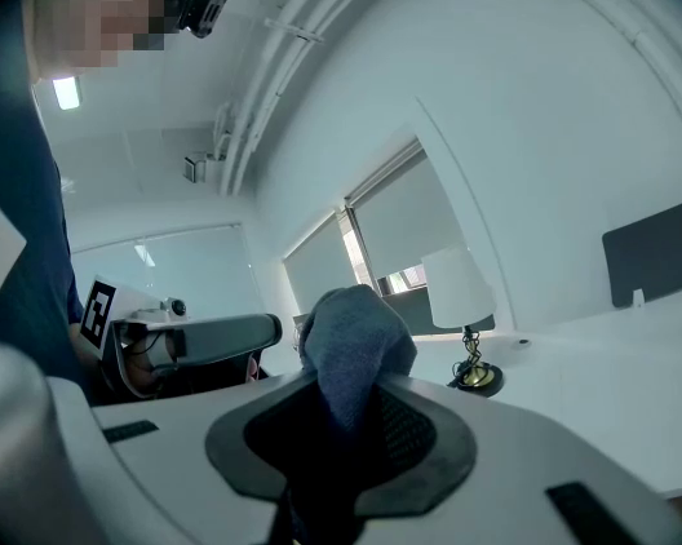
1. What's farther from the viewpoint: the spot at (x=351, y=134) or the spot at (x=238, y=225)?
the spot at (x=238, y=225)
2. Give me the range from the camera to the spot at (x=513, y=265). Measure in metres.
0.592m
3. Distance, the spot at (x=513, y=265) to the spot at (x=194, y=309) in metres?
2.720m
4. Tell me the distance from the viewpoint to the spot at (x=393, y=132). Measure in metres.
0.850m
